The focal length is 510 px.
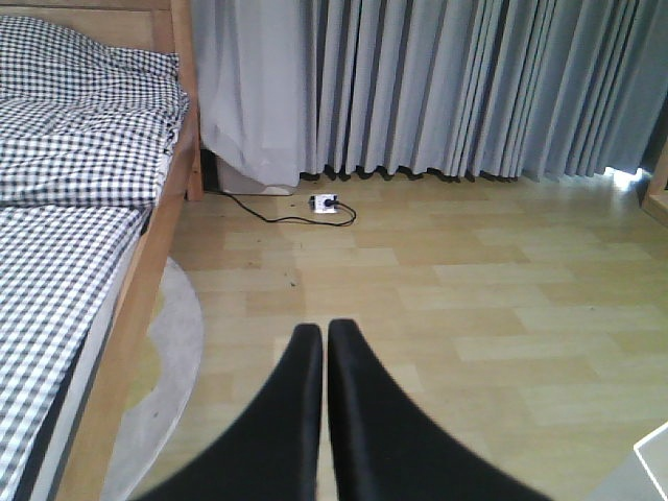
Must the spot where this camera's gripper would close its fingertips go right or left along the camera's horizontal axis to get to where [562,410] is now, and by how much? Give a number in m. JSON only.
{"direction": "right", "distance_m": 0.594}

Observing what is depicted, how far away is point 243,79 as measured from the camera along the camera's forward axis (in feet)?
6.443

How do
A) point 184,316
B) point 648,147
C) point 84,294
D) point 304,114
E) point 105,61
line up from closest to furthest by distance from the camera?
point 84,294 < point 184,316 < point 105,61 < point 304,114 < point 648,147

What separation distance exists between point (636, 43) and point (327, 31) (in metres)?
1.344

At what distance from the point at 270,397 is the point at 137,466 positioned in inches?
46.14

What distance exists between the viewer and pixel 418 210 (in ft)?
7.227

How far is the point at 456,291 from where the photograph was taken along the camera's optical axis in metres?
1.708

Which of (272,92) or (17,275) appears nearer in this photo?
(17,275)

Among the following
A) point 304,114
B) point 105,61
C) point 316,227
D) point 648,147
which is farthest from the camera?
point 648,147

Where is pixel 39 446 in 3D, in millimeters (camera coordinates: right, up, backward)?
(-340, -259, -620)

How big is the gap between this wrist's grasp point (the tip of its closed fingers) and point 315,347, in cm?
1.8

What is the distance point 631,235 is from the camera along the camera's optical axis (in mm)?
2107

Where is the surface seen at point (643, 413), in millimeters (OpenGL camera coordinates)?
(803, -466, -1310)

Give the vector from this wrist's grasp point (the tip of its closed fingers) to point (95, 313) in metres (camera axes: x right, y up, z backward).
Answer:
(-0.363, -0.105, -0.704)

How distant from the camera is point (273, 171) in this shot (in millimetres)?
2155

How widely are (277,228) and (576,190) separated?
1453mm

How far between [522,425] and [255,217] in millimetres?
1219

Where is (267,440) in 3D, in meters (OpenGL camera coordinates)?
(-0.008, -0.029, -0.072)

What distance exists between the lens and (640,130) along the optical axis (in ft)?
8.080

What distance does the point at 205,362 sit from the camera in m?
1.367

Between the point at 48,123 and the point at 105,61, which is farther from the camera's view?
the point at 105,61

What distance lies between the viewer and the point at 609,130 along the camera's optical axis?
2438mm

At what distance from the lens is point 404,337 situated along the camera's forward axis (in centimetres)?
150.1

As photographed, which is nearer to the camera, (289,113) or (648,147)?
(289,113)

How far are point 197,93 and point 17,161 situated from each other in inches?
39.78

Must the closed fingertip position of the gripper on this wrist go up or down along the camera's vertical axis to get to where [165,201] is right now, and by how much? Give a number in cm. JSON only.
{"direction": "up", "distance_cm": 10.1}

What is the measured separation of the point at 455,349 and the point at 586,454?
399mm
